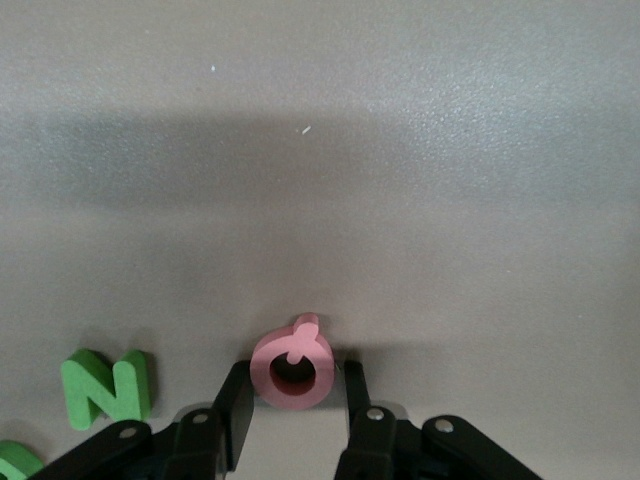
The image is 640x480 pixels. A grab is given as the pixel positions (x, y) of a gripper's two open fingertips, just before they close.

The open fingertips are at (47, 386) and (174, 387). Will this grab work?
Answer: Yes

